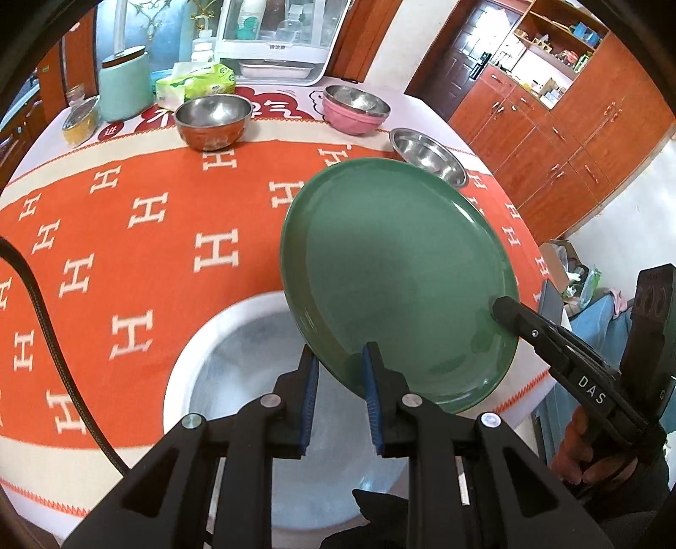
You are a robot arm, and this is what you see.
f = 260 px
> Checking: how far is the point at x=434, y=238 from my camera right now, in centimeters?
~17.7cm.
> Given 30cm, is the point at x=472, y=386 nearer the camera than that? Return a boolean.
True
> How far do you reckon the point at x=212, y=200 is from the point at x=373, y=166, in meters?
~0.189m.
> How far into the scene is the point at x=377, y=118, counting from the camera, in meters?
~0.360m.
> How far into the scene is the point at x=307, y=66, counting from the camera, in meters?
~0.422m.
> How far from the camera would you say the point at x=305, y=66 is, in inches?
~16.4in.
